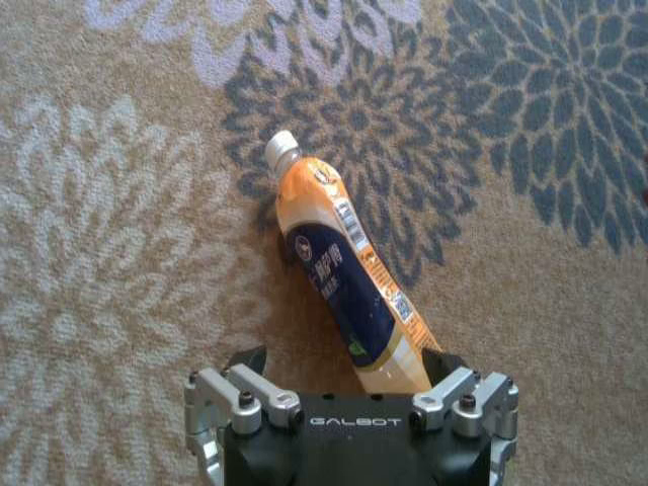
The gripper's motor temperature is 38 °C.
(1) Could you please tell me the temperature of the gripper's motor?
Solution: The gripper's motor temperature is 38 °C.
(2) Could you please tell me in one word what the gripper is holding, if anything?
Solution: Nothing
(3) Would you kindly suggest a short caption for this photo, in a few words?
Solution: Orange-labelled bottle on a floral carpet
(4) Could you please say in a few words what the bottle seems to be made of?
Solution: Clear plastic
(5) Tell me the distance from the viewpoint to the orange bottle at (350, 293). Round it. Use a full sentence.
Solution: The camera is separated from the orange bottle at (350, 293) by 10 inches.
